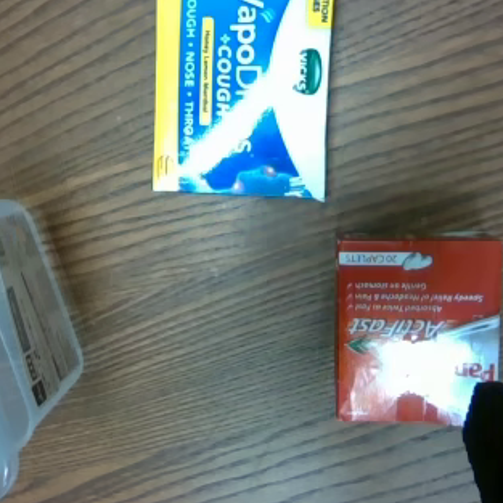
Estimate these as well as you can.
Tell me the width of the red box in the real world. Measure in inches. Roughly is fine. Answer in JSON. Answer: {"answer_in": 3}
